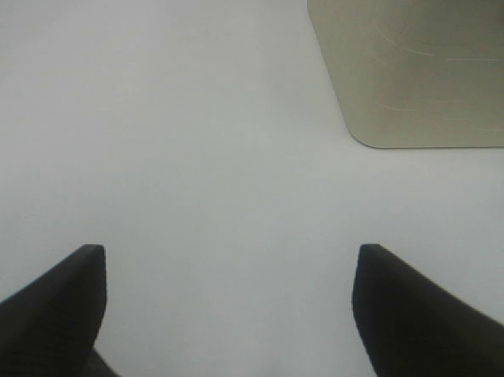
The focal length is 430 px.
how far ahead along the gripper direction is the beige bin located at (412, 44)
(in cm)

26.8

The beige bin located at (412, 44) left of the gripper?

No.

